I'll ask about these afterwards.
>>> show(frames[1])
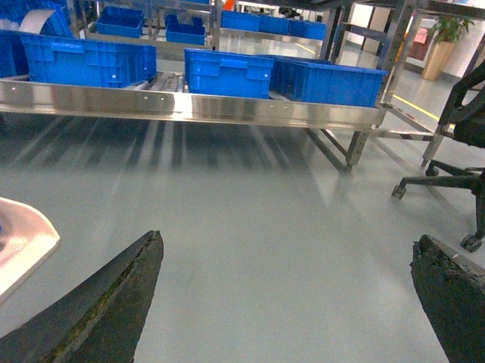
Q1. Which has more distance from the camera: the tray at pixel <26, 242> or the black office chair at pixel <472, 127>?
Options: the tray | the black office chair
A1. the black office chair

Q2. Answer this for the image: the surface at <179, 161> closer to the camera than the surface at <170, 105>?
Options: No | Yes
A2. No

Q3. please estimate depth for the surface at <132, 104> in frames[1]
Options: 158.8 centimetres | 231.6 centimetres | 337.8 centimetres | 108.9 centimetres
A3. 108.9 centimetres

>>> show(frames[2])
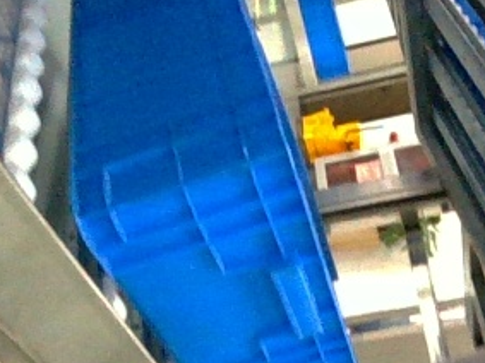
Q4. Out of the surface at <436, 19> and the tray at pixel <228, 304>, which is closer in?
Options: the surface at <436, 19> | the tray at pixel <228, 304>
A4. the tray at pixel <228, 304>

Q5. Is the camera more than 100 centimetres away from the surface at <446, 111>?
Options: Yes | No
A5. Yes

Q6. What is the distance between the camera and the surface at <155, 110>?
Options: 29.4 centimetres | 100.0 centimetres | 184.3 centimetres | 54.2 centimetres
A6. 54.2 centimetres

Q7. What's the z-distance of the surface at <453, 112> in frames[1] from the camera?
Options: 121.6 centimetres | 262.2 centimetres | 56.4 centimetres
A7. 121.6 centimetres

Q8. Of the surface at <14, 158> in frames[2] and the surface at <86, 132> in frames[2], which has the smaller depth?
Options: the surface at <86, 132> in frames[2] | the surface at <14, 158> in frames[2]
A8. the surface at <14, 158> in frames[2]

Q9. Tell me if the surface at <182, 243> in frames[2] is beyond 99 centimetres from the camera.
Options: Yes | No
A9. No

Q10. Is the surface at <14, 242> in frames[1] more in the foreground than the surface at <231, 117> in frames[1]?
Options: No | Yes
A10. Yes

